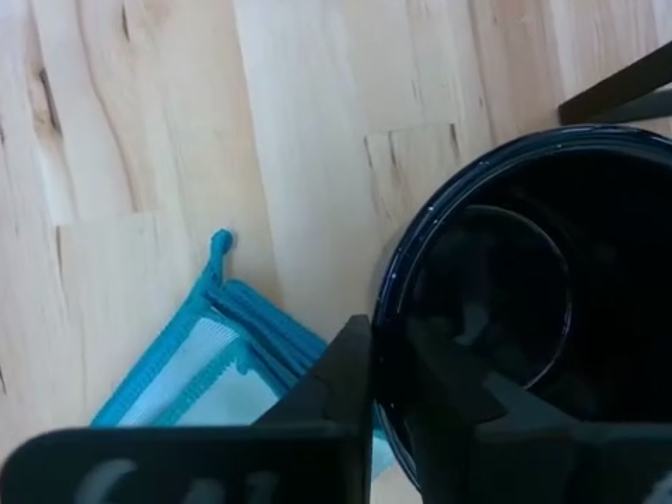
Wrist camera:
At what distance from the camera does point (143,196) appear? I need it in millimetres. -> 185 mm
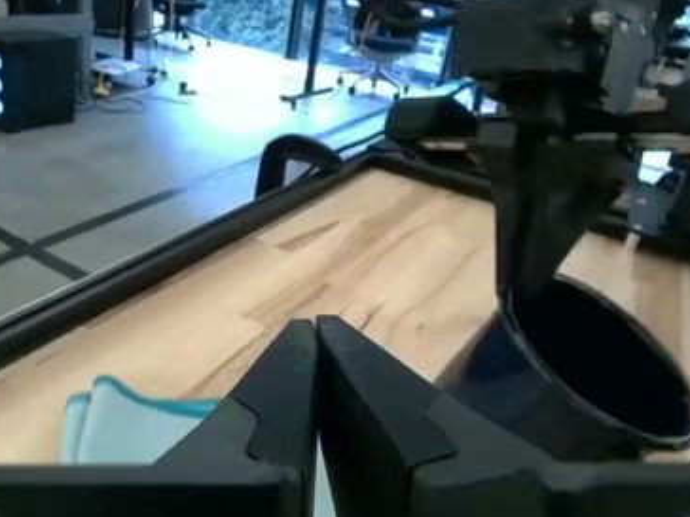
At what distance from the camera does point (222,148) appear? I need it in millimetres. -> 3350 mm
